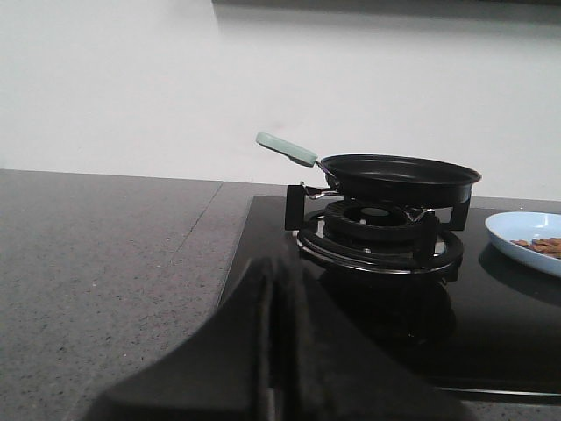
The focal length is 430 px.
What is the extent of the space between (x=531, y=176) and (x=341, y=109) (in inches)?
13.66

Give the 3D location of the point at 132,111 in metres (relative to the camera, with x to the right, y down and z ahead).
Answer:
(-0.249, -0.133, 0.725)

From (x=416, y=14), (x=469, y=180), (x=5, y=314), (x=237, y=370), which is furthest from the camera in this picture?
(x=416, y=14)

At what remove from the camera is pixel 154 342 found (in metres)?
0.290

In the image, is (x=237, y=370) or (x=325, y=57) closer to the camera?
(x=237, y=370)

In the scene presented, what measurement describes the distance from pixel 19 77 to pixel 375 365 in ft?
2.658

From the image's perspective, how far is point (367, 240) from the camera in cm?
42.8

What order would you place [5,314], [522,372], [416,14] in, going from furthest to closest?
[416,14]
[5,314]
[522,372]

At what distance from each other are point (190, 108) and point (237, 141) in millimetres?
94

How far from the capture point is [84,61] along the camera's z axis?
2.309 ft

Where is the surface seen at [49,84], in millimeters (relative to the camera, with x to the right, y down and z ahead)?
(-382, -175, 714)

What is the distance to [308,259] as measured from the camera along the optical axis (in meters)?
0.428

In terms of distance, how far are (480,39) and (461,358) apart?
56.5 centimetres

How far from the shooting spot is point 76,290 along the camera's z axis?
35.3 cm

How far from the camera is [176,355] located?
69 mm

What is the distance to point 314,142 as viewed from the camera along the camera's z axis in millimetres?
734

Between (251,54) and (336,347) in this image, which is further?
(251,54)

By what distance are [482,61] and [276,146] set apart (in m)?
0.467

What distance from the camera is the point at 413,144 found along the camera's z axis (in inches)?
28.71

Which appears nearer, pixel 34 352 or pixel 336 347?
pixel 336 347

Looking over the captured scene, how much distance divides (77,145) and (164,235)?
36.0 cm

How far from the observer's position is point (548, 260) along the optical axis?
39.4 centimetres

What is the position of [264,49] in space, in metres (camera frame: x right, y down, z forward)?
(-0.027, -0.228, 0.694)
